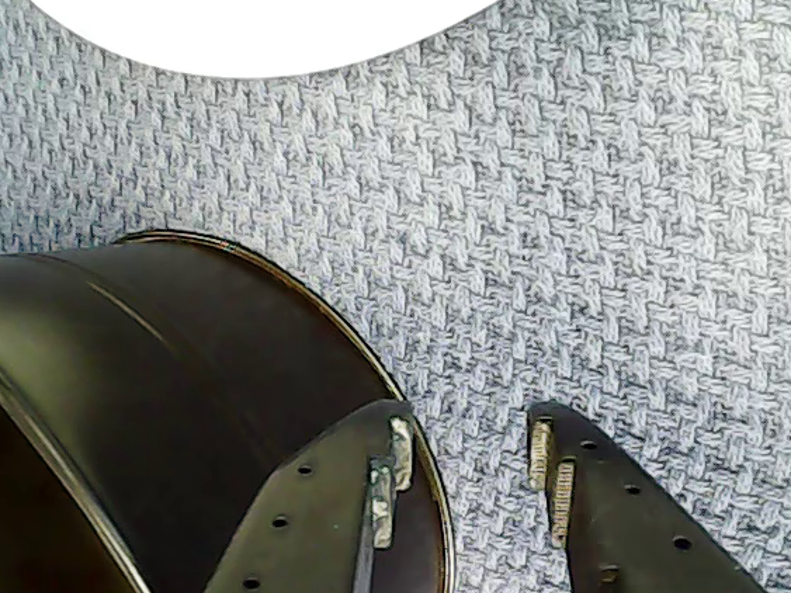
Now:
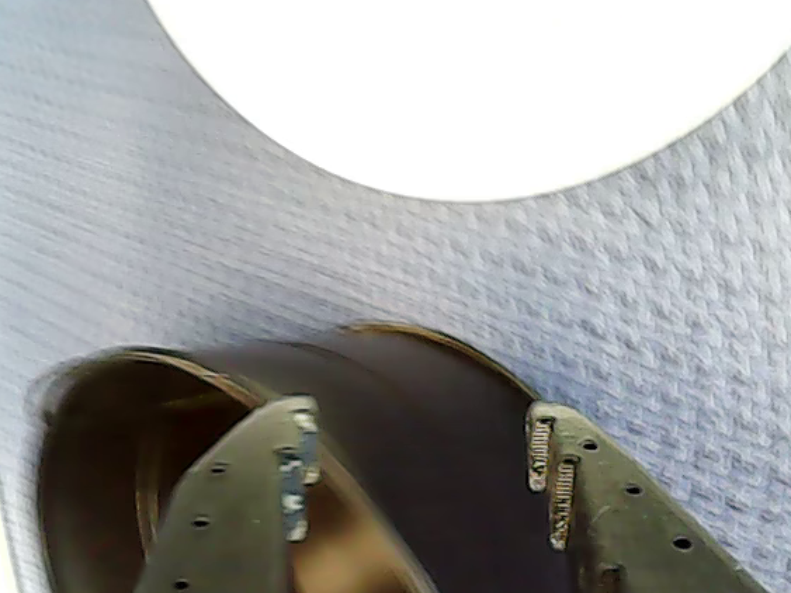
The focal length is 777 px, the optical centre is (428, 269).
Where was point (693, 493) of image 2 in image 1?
hidden
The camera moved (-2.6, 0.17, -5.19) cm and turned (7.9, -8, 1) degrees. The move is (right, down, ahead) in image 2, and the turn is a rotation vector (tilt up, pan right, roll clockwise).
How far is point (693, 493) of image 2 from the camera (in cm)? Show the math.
Same point in image 1: hidden, so can't triangulate
Estimated depth: about 21.3 cm
